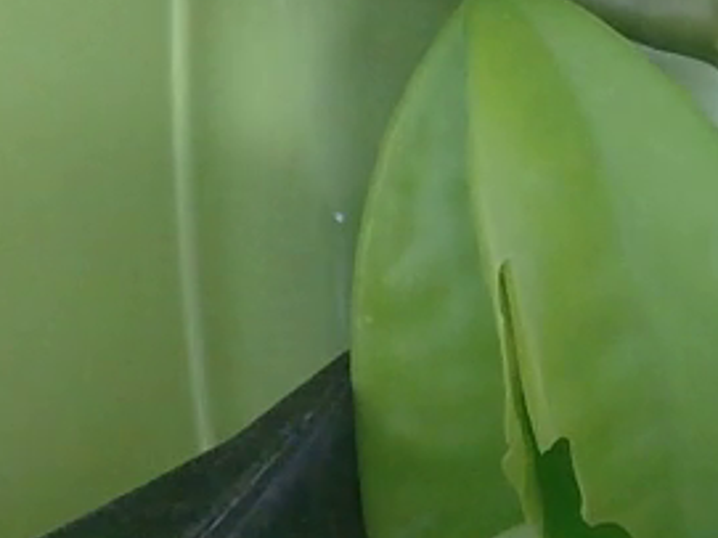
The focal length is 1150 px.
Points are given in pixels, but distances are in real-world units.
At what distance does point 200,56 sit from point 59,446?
0.05m

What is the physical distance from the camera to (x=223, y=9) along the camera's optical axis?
14.7cm

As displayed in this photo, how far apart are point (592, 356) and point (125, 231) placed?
59 millimetres

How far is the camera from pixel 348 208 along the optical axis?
0.520 feet

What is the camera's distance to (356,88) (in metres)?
0.15

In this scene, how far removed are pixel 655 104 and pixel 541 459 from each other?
35 mm

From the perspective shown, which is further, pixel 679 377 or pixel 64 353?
pixel 64 353

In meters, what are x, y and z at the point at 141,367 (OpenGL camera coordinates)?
(-0.024, -0.011, -0.142)

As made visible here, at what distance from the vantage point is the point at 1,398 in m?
0.12

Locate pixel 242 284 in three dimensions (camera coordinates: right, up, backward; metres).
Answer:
(-0.014, -0.002, -0.158)

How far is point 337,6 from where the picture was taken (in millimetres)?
152

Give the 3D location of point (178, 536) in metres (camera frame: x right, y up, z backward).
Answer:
(-0.013, -0.020, -0.092)

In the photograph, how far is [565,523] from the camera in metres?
0.11

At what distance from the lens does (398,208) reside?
0.362 ft

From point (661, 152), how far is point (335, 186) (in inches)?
2.47

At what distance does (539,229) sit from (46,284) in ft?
0.17

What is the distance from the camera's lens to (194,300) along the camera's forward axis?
0.497 ft

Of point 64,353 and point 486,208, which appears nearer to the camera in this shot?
point 486,208

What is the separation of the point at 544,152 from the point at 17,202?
0.05 m

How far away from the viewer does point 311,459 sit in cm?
10.9
